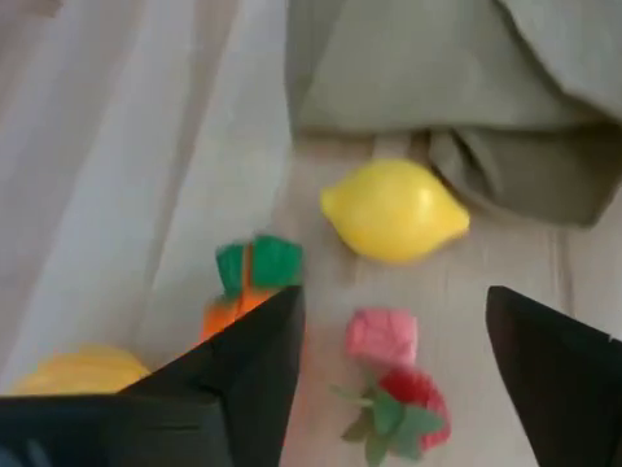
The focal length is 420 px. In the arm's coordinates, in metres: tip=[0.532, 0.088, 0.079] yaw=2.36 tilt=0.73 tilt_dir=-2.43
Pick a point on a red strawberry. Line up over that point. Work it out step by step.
Red strawberry: pixel (402, 396)
Going straight down, the gripper lands at: (383, 335)
Gap right in the picture: about 0.005 m
Gap up in the picture: about -0.022 m
Picture right, in the arm's axes = (cos(yaw), sin(yaw)) = (cos(2.36), sin(2.36)) = (-0.710, 0.704)
Picture up, in the arm's axes = (-sin(yaw), cos(yaw)) = (-0.704, -0.710)
Move = gap right * picture right + gap up * picture up = 0.005 * (-0.710, 0.704) + (-0.022) * (-0.704, -0.710) = (0.012, 0.019) m
New position = tip + move = (0.532, 0.088) + (0.012, 0.019) = (0.544, 0.107) m
Distance to move = sqrt(0.012^2 + 0.019^2) = 0.022 m
Lined up already (within 0.02 m)? 0.022 >= 0.02, so no
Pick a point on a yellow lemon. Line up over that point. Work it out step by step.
Yellow lemon: pixel (393, 210)
Going straight down, the gripper lands at: (383, 335)
Gap right in the picture: about 0.002 m
Gap up in the picture: about 0.045 m
Picture right, in the arm's axes = (cos(yaw), sin(yaw)) = (cos(2.36), sin(2.36)) = (-0.710, 0.704)
Picture up, in the arm's axes = (-sin(yaw), cos(yaw)) = (-0.704, -0.710)
Move = gap right * picture right + gap up * picture up = 0.002 * (-0.710, 0.704) + 0.045 * (-0.704, -0.710) = (-0.033, -0.031) m
New position = tip + move = (0.532, 0.088) + (-0.033, -0.031) = (0.499, 0.057) m
Distance to move = sqrt((-0.033)^2 + (-0.031)^2) = 0.045 m
Lined up already (within 0.02 m)? 0.045 >= 0.02, so no
